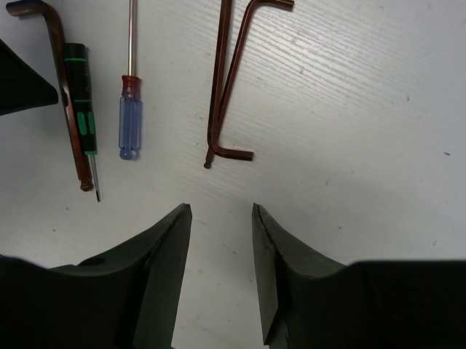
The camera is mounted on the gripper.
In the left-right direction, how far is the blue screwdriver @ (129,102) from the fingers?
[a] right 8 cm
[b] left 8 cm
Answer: [b] left 8 cm
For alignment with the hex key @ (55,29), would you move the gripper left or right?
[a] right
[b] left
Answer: [b] left
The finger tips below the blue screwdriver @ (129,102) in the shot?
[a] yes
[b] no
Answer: [a] yes
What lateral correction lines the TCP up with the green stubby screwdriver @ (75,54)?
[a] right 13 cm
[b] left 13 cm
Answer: [b] left 13 cm
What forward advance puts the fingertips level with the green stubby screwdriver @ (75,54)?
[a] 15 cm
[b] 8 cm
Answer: [a] 15 cm
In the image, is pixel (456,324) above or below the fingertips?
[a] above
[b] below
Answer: [b] below
